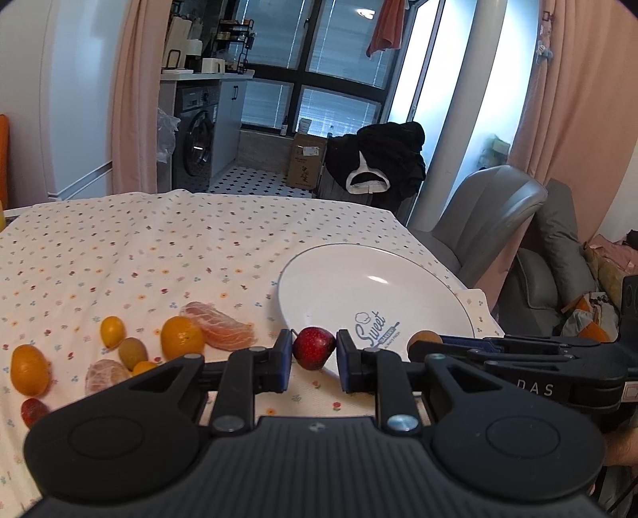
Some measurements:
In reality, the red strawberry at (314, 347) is 1.8 centimetres wide.
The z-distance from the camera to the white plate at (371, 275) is 35.1 centimetres.
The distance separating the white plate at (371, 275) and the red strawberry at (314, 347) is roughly 23.0 centimetres.
